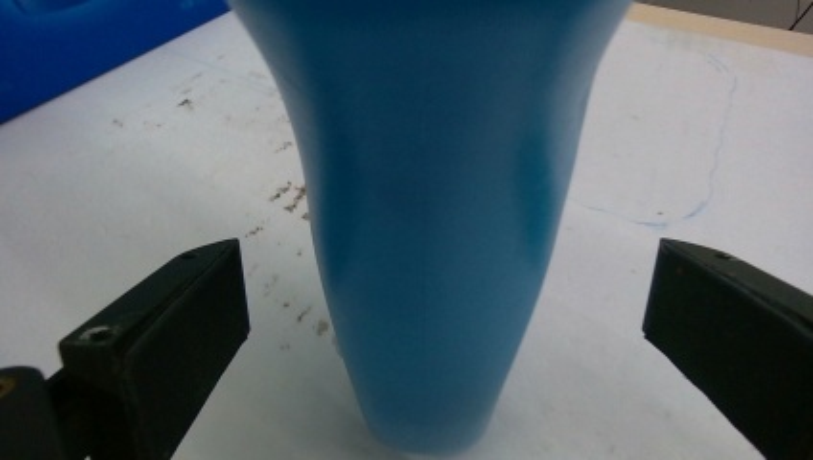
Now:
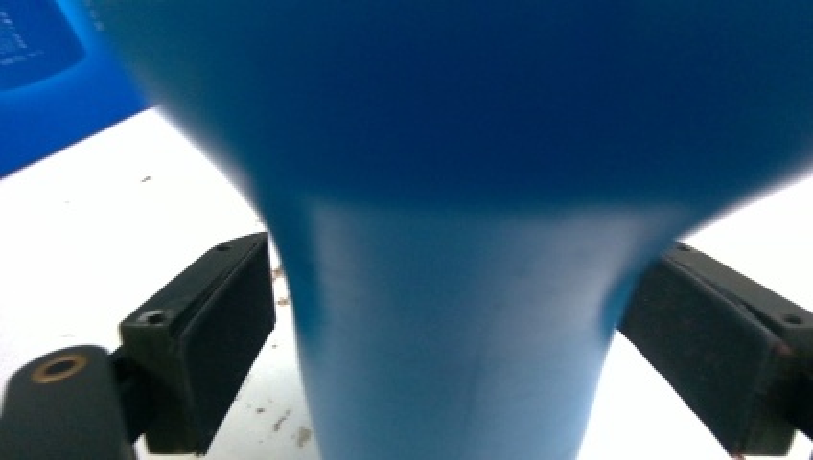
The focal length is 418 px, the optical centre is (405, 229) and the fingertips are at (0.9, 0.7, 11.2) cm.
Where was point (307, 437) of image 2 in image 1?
[325, 328]
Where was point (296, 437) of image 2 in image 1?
[316, 328]
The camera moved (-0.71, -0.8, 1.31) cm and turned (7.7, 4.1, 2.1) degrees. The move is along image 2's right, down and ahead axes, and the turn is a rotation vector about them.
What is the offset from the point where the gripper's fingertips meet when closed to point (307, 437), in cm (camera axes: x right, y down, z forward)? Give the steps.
In image 1: (325, 328)
Lens distortion: small
Corrected for the turn = (325, 328) rotated by (-7.7, -4.1, -2.1) degrees = (294, 396)
Parallax in y = 396 − 437 = -41 px
Pixels from centre = 396 − 229 = 167 px
Depth = (focal length × move down − pixels from centre × move ahead) / parallax = (418 × (-0.8) − 167 × 1.31) / (-41) = (-334.4 − 218.77) / (-41) = -553.17 / (-41) = 13.5 cm
Right of the camera = (x − centre x) × depth / focal length = (307 − 405) × 13.5 / 418 = -3.2 cm
Down from the camera = (y − centre y) × depth / focal length = (437 − 229) × 13.5 / 418 = 6.7 cm
Offset = (right, down, depth) − fingertips = (-3.2, 6.7, 13.5) − (0.9, 0.7, 11.2) = (-4.1, 6.0, 2.3) cm
Would closing now pinch that exact spot? no
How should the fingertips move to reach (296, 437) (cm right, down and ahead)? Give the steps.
In image 1: (316, 328)
Lens distortion: small
Corrected for the turn = (316, 328) rotated by (-7.7, -4.1, -2.1) degrees = (285, 396)
Parallax in y = 396 − 437 = -41 px
Pixels from centre = 396 − 229 = 167 px
Depth = (focal length × move down − pixels from centre × move ahead) / parallax = (418 × (-0.8) − 167 × 1.31) / (-41) = (-334.4 − 218.77) / (-41) = -553.17 / (-41) = 13.5 cm
Right of the camera = (x − centre x) × depth / focal length = (296 − 405) × 13.5 / 418 = -3.5 cm
Down from the camera = (y − centre y) × depth / focal length = (437 − 229) × 13.5 / 418 = 6.7 cm
Offset = (right, down, depth) − fingertips = (-3.5, 6.7, 13.5) − (0.9, 0.7, 11.2) = (-4.4, 6.0, 2.3) cm
Would closing now pinch that exact spot? no
